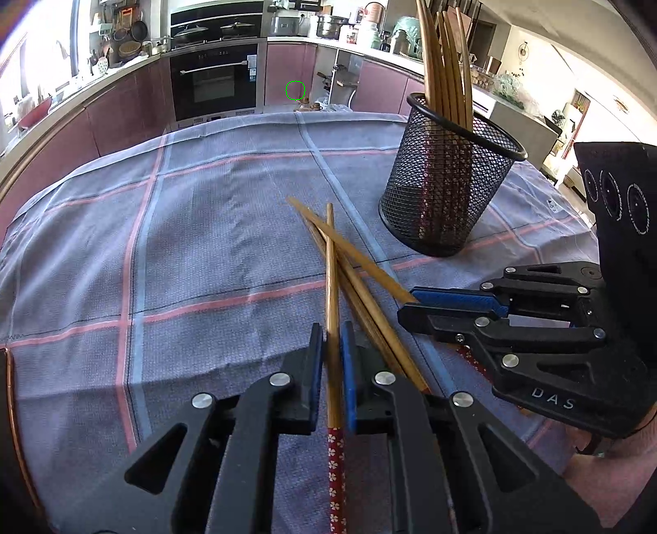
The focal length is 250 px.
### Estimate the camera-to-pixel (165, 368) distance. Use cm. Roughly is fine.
10

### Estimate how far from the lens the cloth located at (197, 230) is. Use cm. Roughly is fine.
16

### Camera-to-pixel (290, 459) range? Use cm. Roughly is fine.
9

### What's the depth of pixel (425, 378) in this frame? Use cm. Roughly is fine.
12

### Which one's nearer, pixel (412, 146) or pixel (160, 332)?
pixel (160, 332)

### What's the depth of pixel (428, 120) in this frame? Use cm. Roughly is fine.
12

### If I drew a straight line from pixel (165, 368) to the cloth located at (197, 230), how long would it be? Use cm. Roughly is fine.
9

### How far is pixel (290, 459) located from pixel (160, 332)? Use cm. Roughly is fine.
9

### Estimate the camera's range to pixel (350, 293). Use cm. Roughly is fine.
14

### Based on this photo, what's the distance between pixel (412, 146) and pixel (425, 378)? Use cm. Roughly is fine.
14

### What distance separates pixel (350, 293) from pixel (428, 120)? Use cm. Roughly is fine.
11

